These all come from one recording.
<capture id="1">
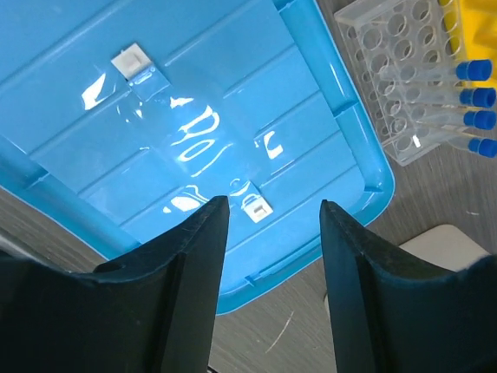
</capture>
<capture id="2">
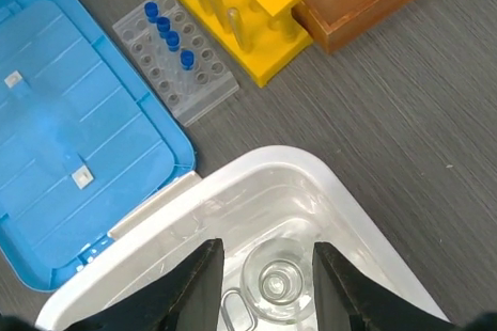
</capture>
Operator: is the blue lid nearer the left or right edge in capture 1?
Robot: Right
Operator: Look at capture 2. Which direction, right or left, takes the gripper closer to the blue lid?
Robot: Left
